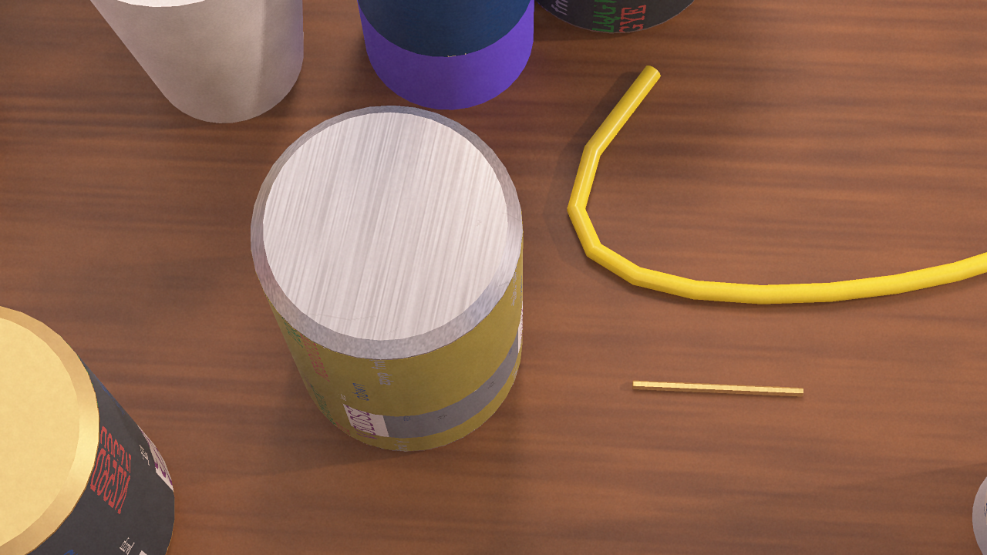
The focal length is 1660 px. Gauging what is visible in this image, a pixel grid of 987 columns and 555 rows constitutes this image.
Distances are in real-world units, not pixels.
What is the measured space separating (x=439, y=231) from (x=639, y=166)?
143mm

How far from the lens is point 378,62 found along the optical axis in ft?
1.870

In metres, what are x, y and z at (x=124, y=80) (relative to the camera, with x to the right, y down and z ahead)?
(-0.130, -0.069, 0.584)

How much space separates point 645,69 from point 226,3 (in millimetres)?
160

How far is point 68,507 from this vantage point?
424 mm

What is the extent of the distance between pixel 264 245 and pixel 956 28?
278 millimetres

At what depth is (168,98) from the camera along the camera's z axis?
1.881 feet

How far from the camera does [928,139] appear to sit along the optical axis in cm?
57.2

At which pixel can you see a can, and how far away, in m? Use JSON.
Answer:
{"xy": [395, 274], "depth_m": 0.441}

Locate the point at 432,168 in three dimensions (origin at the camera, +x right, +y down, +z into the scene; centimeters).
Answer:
(-1.7, -3.0, 45.1)

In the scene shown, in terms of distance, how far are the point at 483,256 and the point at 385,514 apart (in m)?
0.124

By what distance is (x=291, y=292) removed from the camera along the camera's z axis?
1.443 ft

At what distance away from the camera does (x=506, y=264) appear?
17.45 inches

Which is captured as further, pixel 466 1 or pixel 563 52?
pixel 563 52

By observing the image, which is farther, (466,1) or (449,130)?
(466,1)

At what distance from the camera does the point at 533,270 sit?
1.830ft

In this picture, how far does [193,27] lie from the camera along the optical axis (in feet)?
1.619

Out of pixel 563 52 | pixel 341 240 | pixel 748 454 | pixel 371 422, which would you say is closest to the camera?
pixel 341 240
